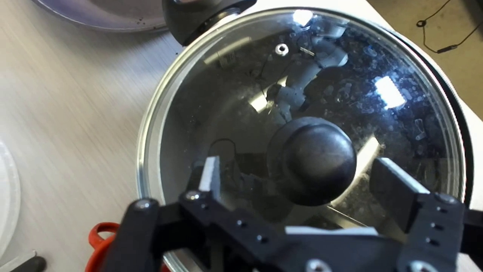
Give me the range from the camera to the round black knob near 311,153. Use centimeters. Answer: 16.2 cm.
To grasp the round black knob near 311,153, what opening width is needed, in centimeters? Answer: 5.4 cm.
